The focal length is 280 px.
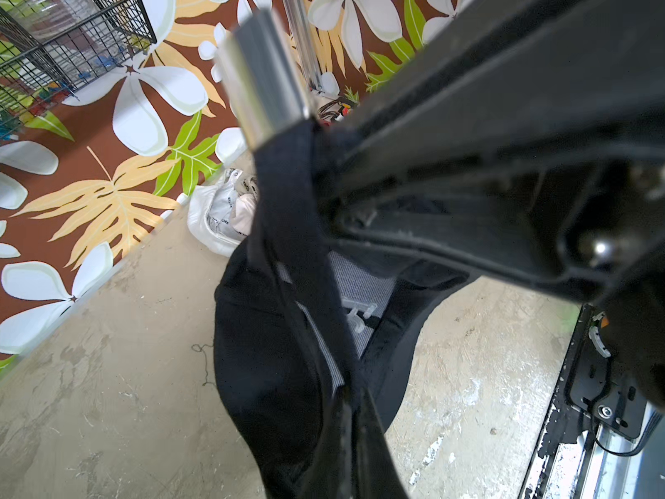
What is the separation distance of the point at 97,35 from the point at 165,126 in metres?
0.249

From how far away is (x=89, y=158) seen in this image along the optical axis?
1.675 feet

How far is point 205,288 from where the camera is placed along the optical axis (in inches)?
20.07

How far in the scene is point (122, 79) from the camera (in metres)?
0.496

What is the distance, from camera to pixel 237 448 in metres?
0.378

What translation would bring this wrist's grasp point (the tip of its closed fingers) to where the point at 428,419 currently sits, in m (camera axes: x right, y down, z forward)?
(0.114, 0.150, 0.247)

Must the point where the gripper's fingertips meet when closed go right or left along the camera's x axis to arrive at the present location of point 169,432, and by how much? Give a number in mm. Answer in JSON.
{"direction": "left", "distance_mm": 229}

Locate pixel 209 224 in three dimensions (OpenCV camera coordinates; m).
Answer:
(-0.195, -0.038, 0.467)

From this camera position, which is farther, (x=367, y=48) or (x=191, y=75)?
(x=367, y=48)

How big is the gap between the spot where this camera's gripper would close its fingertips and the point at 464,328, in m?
0.344

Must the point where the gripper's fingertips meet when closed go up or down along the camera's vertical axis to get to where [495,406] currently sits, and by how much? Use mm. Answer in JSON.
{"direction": "down", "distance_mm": 133}

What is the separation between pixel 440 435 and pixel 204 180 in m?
0.667

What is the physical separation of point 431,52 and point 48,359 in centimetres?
70.6

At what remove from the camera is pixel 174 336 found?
1.572 feet

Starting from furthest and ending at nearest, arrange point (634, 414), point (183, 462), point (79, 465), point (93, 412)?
1. point (93, 412)
2. point (79, 465)
3. point (183, 462)
4. point (634, 414)

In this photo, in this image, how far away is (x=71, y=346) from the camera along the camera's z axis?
51.5 cm

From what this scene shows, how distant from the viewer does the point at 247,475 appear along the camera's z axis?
0.361m

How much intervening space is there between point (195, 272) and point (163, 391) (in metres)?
0.184

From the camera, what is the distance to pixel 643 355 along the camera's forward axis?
0.056 meters

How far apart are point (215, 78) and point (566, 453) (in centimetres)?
81.1

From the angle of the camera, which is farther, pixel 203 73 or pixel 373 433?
pixel 203 73

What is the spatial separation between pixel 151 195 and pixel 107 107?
16.4cm

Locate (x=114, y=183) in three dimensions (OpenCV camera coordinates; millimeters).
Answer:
(-402, -115, 554)

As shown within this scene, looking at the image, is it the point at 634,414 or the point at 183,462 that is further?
the point at 183,462

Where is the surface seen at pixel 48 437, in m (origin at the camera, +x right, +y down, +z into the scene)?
(-0.409, 0.255, 0.445)

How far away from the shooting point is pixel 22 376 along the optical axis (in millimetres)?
507

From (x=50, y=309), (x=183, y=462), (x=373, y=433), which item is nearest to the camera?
(x=373, y=433)
